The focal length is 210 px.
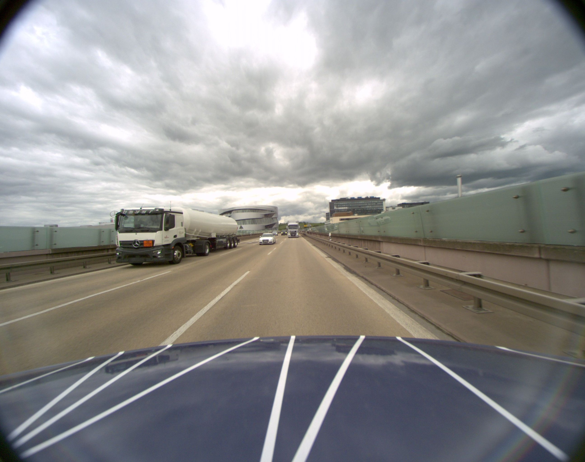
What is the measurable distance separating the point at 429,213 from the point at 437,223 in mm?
372

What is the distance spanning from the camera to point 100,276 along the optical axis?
8.93m

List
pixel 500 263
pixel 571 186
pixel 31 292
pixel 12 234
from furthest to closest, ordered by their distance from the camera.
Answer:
pixel 12 234 → pixel 31 292 → pixel 500 263 → pixel 571 186

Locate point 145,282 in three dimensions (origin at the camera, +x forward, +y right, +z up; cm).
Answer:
(754, -543, -179)

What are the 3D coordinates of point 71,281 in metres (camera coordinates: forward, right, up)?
(8.00, -8.64, -1.87)

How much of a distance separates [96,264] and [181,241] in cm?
504

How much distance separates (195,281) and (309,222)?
34095mm

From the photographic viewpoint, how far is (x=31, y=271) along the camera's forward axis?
303 inches

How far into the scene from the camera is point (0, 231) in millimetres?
7861

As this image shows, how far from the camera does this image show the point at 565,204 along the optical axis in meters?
2.89

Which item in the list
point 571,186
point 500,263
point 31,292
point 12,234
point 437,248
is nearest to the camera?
point 571,186

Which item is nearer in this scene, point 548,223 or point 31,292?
point 548,223

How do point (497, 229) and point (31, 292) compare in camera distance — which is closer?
point (497, 229)

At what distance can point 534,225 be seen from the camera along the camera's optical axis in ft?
11.2

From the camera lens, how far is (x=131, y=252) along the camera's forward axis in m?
9.76

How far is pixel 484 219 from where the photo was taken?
4.20 meters

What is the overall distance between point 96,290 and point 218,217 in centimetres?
1252

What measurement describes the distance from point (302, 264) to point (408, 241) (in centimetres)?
487

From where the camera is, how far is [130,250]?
33.1ft

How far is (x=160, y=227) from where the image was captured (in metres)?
11.9

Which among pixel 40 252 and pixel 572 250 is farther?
pixel 40 252

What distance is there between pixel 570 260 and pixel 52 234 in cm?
1637

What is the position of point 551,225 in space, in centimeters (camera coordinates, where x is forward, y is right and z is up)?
(314, 393, 12)
